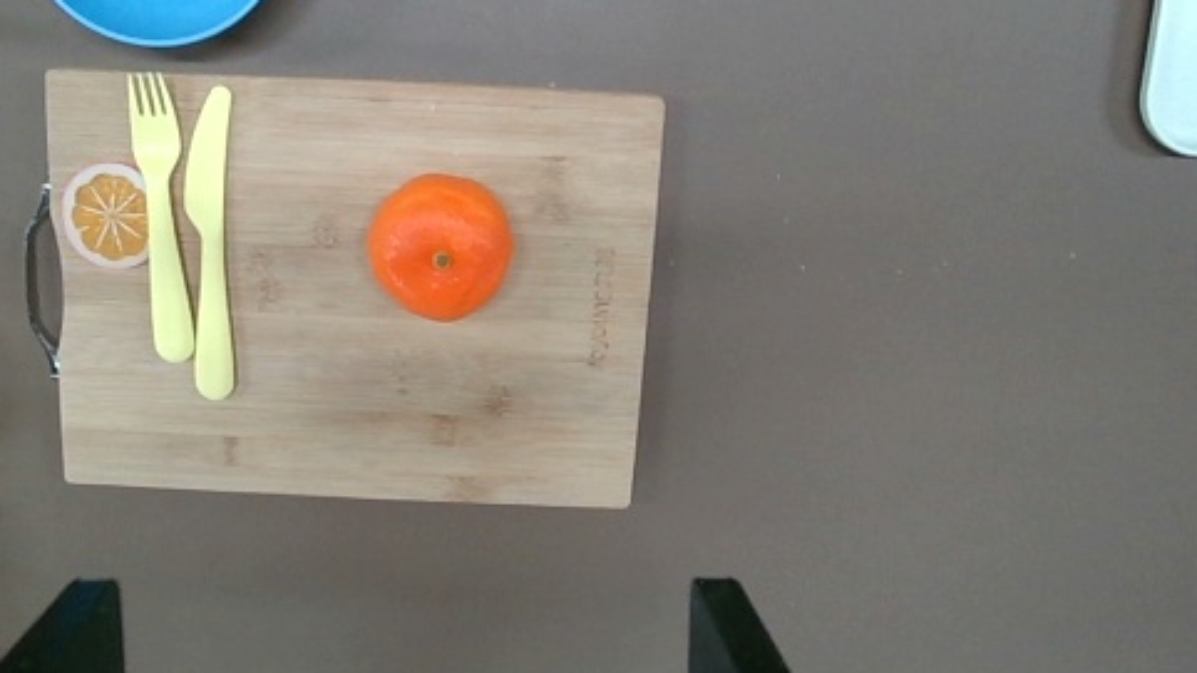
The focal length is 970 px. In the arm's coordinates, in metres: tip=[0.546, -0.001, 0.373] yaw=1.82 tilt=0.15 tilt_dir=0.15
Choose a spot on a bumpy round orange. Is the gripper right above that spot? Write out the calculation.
Bumpy round orange: pixel (443, 244)
Spot straight below the gripper: (457, 214)
Offset right in the image ~ -0.008 m
Offset up in the image ~ -0.015 m
Image right, in the arm's axes = (cos(yaw), sin(yaw)) = (cos(1.82), sin(1.82)) = (-0.247, 0.969)
Image up, in the arm's axes = (-sin(yaw), cos(yaw)) = (-0.969, -0.247)
Move = offset right * image right + offset up * image up = -0.008 * (-0.247, 0.969) + (-0.015) * (-0.969, -0.247) = (0.017, -0.004) m
New position = tip + move = (0.546, -0.001) + (0.017, -0.004) = (0.563, -0.005) m
Length of the move = sqrt(0.017**2 + (-0.004)**2) = 0.017 m
Lined up (within 0.02 m)? 0.017 < 0.02, so yes
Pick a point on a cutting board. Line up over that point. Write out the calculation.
Cutting board: pixel (366, 401)
Spot straight below the gripper: (457, 214)
Offset right in the image ~ -0.057 m
Offset up in the image ~ -0.119 m
Image right, in the arm's axes = (cos(yaw), sin(yaw)) = (cos(1.82), sin(1.82)) = (-0.247, 0.969)
Image up, in the arm's axes = (-sin(yaw), cos(yaw)) = (-0.969, -0.247)
Move = offset right * image right + offset up * image up = -0.057 * (-0.247, 0.969) + (-0.119) * (-0.969, -0.247) = (0.129, -0.026) m
New position = tip + move = (0.546, -0.001) + (0.129, -0.026) = (0.675, -0.027) m
Length of the move = sqrt(0.129**2 + (-0.026)**2) = 0.132 m
Lined up before the move (within 0.02 m)? 0.132 >= 0.02, so no
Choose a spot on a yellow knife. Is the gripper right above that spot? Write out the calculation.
Yellow knife: pixel (209, 137)
Spot straight below the gripper: (457, 214)
Offset right in the image ~ -0.134 m
Offset up in the image ~ 0.033 m
Image right, in the arm's axes = (cos(yaw), sin(yaw)) = (cos(1.82), sin(1.82)) = (-0.247, 0.969)
Image up, in the arm's axes = (-sin(yaw), cos(yaw)) = (-0.969, -0.247)
Move = offset right * image right + offset up * image up = -0.134 * (-0.247, 0.969) + 0.033 * (-0.969, -0.247) = (0.001, -0.138) m
New position = tip + move = (0.546, -0.001) + (0.001, -0.138) = (0.547, -0.139) m
Length of the move = sqrt(0.001**2 + (-0.138)**2) = 0.138 m
Lined up (within 0.02 m)? 0.138 >= 0.02, so no
